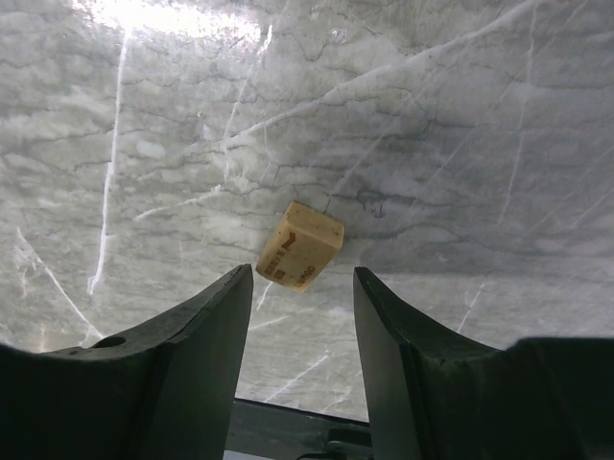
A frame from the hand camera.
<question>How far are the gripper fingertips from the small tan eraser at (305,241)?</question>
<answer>23 mm</answer>
